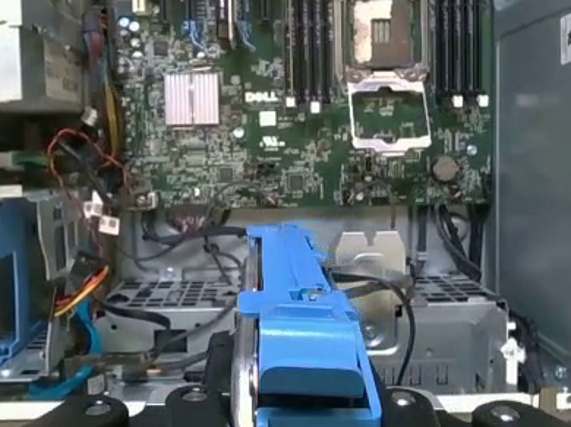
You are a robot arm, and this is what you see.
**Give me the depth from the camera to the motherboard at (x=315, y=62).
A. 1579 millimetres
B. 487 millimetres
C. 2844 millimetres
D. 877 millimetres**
B. 487 millimetres

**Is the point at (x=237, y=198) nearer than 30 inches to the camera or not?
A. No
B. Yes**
B. Yes

